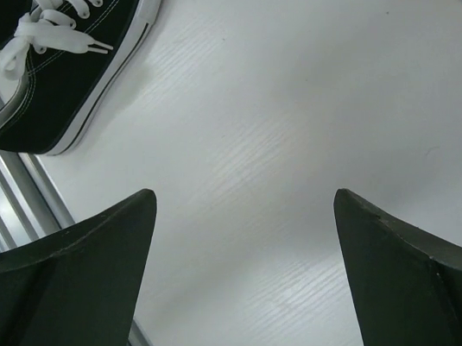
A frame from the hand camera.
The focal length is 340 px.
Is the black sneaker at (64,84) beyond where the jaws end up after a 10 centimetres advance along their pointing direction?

yes

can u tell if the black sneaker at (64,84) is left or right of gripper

left

